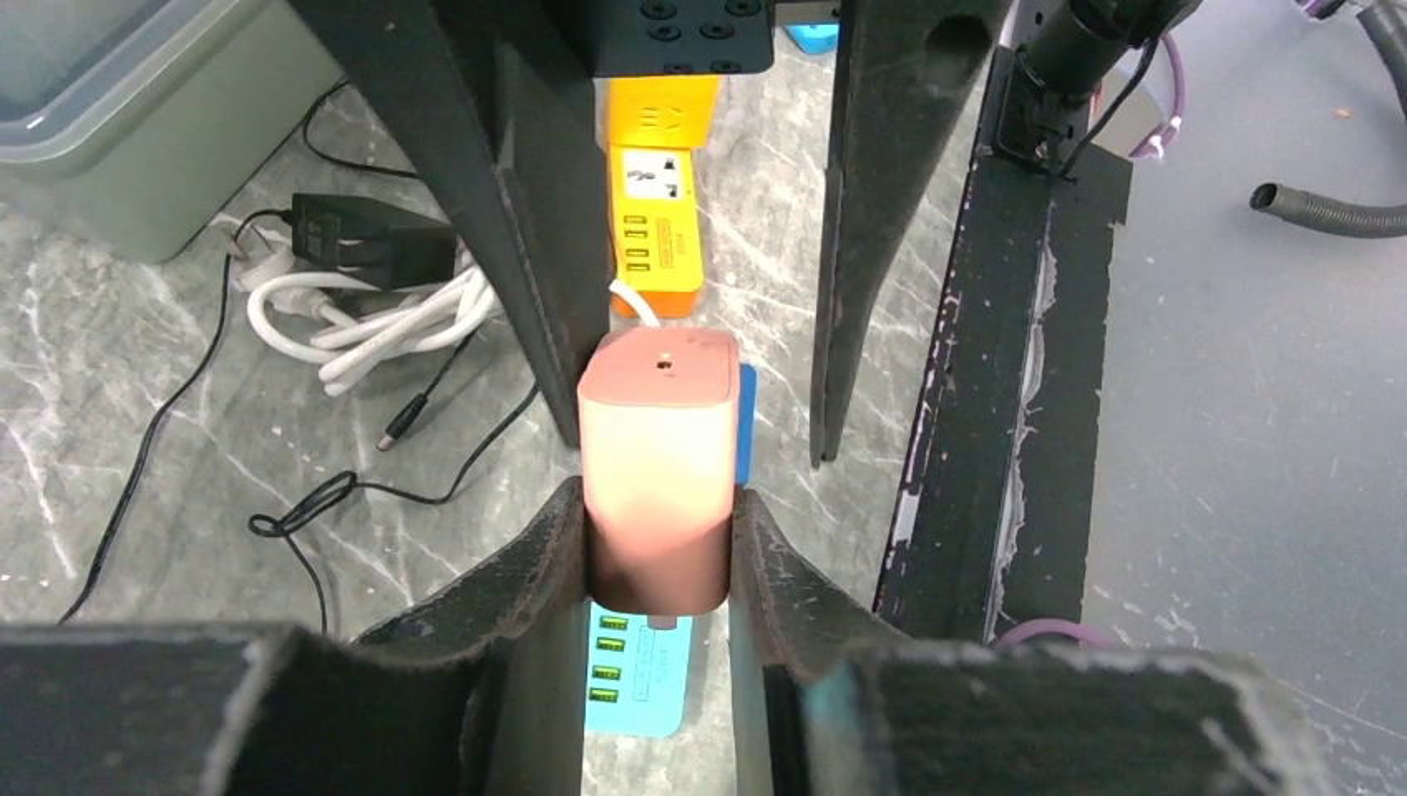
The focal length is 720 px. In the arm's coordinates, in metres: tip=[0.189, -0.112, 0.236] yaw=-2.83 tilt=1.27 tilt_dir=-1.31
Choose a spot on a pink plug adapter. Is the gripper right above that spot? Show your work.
Pink plug adapter: at (657, 390)
Spot straight below the gripper: (672, 486)
Error right in the picture ≈ -0.007 m
Error up in the picture ≈ 0.005 m
Picture right, in the arm's axes = (cos(yaw), sin(yaw)) = (cos(-2.83), sin(-2.83)) = (-0.952, -0.307)
Picture up, in the arm's axes = (-sin(yaw), cos(yaw)) = (0.307, -0.952)
Move = error right × picture right + error up × picture up = -0.007 × (-0.952, -0.307) + 0.005 × (0.307, -0.952) = (0.008, -0.003) m
New position = tip + move = (0.189, -0.112) + (0.008, -0.003) = (0.197, -0.115) m
Distance to move = √(0.008² + (-0.003)²) = 0.009 m
Lined up (within 0.02 m)? 0.009 < 0.02, so yes
